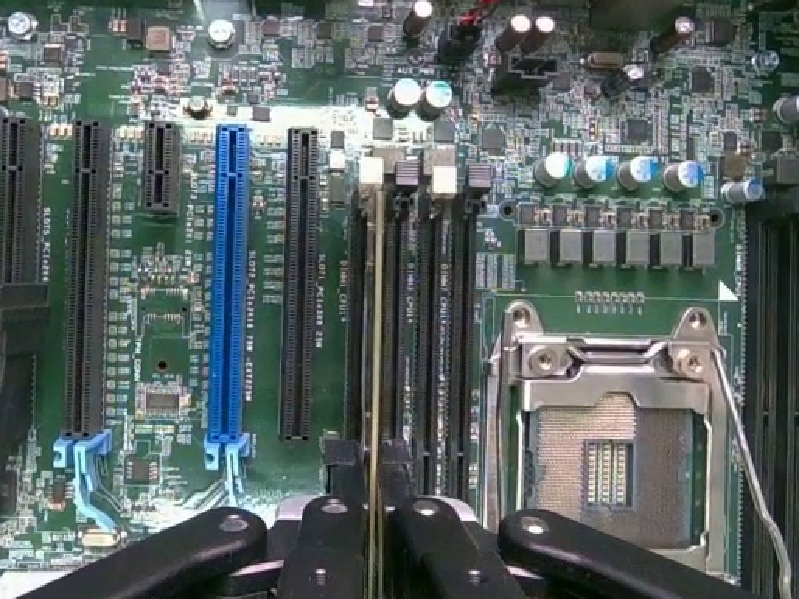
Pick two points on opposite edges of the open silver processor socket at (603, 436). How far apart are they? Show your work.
Real size ≈ 7.6 cm
Edges: (487, 432), (728, 441)
Size in pixels = √((728 - 487)² + (441 - 432)²) = 241 px
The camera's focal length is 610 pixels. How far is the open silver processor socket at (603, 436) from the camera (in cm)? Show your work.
Depth = focal length · real size / size in pixels = 610 · 7.6 / 241 = 19.2 cm
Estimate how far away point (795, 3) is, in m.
0.194
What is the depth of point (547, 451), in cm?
18.5
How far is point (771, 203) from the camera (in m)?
0.183
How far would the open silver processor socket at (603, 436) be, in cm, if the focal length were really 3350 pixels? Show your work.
Depth = focal length · real size / size in pixels = 3350 · 7.6 / 241 = 105.6 cm
